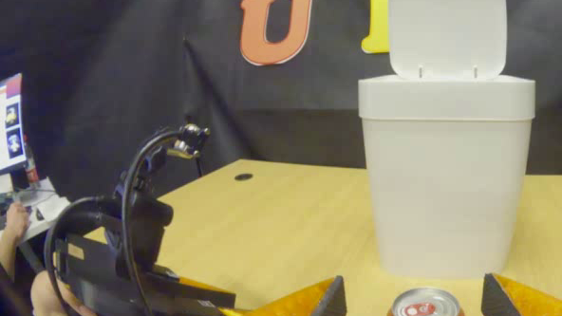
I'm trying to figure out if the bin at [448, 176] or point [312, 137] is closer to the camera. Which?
the bin at [448, 176]

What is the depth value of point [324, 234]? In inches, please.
~20.5 inches

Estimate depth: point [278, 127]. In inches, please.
~38.3 inches

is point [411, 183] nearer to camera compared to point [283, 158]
yes

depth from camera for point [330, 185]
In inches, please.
~29.2 inches

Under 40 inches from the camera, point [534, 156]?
yes

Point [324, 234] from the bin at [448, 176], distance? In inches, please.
~11.3 inches

